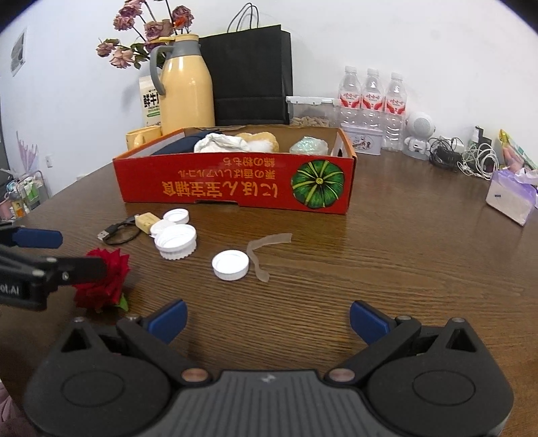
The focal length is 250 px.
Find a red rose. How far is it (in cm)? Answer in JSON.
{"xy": [103, 293], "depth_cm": 15.6}
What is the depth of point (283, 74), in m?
0.52
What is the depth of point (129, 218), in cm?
28.0
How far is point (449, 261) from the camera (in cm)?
21.0
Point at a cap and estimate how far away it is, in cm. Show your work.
Position in the image: (230, 264)
Edge pixels: (212, 265), (248, 265)
Apparent size = 248 - 212 = 36 px
Actual size ~ 3.0 cm
Distance from the camera = focal length * actual size / apparent size = 250 * 3.0 / 36 = 20.8 cm
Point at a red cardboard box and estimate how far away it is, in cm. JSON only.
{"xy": [281, 181], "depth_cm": 27.4}
